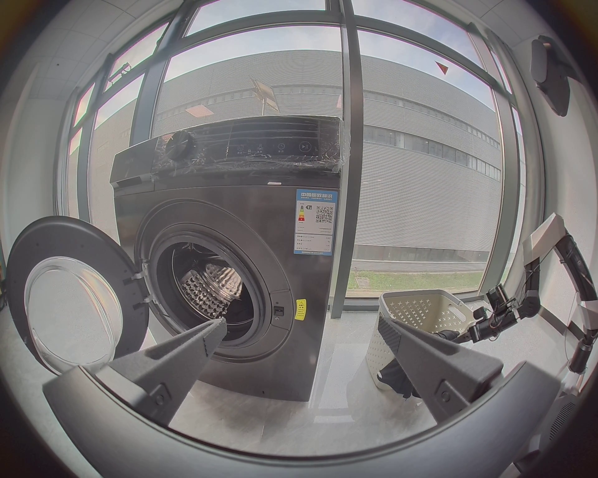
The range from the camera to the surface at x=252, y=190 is 26.1 cm.
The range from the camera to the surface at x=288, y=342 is 34.6 cm.
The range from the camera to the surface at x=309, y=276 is 29.6 cm.
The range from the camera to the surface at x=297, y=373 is 38.2 cm.
